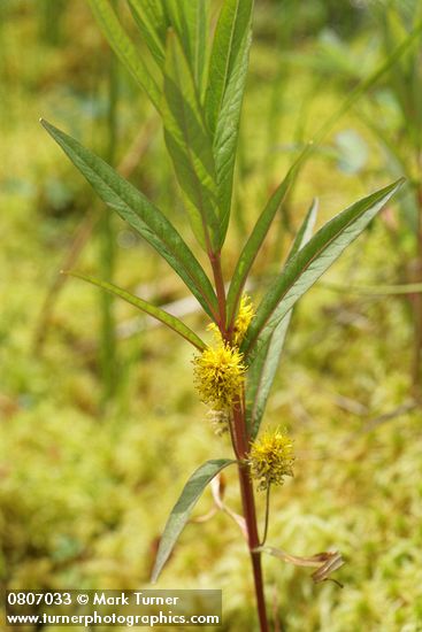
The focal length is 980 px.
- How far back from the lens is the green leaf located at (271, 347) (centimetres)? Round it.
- About 38 cm
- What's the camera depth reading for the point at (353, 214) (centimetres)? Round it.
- About 32 cm
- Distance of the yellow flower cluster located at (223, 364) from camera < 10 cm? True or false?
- False
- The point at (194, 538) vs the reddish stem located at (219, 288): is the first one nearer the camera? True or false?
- False
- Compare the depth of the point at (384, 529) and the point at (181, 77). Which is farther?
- The point at (384, 529)
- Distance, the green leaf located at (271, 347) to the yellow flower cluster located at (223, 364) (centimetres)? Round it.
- About 5 cm
